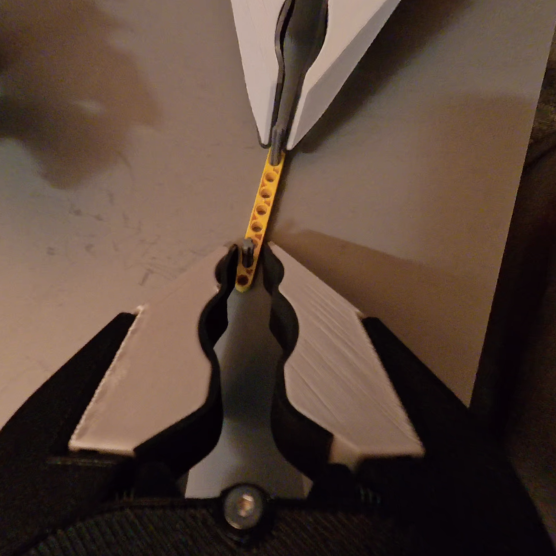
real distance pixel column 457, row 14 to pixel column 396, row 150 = 8.7 centimetres
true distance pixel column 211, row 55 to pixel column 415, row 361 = 17.7 centimetres
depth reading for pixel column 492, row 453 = 6.6 centimetres
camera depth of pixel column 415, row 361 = 8.6 centimetres
